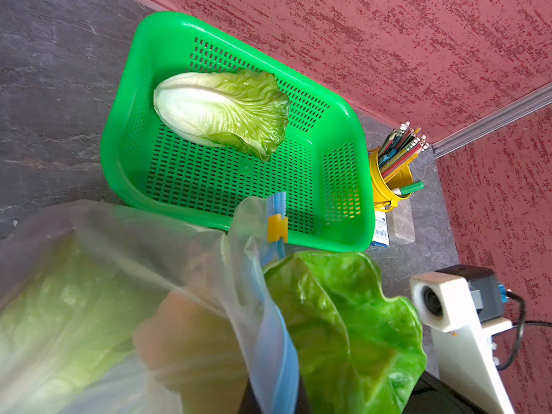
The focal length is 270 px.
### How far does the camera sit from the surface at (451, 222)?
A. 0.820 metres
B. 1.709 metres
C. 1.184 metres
A. 0.820 metres

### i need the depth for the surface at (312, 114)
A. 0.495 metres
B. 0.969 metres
A. 0.495 metres

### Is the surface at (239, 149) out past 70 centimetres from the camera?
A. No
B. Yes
A. No

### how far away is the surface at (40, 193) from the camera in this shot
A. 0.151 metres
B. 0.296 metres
B. 0.296 metres

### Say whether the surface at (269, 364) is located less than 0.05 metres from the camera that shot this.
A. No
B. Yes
A. No

